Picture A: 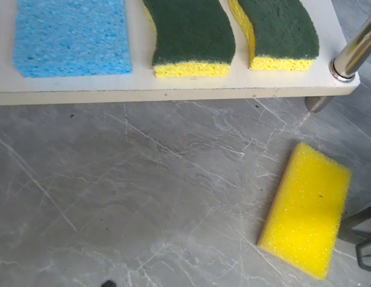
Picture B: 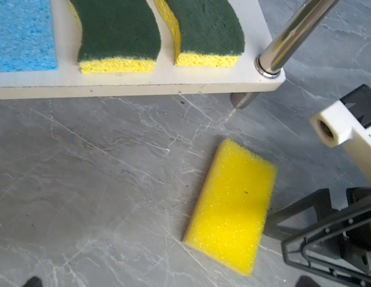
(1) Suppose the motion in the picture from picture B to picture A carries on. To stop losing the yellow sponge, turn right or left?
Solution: right
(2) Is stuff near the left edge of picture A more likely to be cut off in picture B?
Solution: yes
